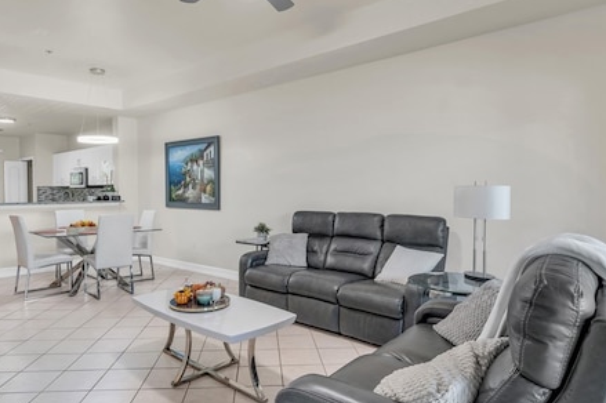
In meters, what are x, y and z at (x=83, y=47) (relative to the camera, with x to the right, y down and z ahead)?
(-2.44, -1.71, 4.32)

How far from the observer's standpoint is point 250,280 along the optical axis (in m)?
3.94

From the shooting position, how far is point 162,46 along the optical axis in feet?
14.4

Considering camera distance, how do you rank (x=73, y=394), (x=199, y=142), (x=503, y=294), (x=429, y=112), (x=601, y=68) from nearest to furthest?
1. (x=503, y=294)
2. (x=73, y=394)
3. (x=601, y=68)
4. (x=429, y=112)
5. (x=199, y=142)

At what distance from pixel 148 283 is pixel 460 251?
12.5ft

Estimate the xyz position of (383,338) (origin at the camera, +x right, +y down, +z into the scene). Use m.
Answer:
(0.60, 1.04, 3.09)

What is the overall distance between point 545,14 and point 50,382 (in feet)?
14.3

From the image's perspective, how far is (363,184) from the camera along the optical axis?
421 centimetres

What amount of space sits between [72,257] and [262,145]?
107 inches

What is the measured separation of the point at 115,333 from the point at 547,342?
132 inches

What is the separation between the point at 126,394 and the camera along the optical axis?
242 centimetres

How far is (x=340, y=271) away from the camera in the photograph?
3.82 meters

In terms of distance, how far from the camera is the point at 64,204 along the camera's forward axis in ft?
19.7

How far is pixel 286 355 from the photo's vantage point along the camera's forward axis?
305cm

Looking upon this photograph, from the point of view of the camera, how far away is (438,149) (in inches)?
148

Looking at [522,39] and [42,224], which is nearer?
[522,39]

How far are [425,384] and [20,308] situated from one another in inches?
174

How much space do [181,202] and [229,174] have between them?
1187mm

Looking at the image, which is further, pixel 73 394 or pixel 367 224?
pixel 367 224

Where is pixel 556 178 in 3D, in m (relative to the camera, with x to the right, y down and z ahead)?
(1.93, -0.18, 3.19)

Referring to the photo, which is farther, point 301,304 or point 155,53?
point 155,53

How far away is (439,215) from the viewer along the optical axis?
148 inches

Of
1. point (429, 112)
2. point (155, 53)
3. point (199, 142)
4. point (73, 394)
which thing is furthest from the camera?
point (199, 142)
